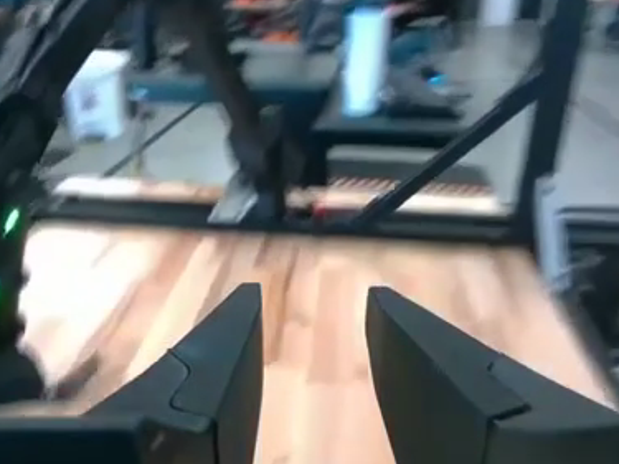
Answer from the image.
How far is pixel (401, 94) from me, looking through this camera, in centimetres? 119.5
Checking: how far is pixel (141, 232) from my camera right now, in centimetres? 78.2
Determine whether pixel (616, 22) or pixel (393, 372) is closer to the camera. pixel (393, 372)
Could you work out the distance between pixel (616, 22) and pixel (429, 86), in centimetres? 479.8
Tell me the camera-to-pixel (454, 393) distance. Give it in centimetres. 6.9
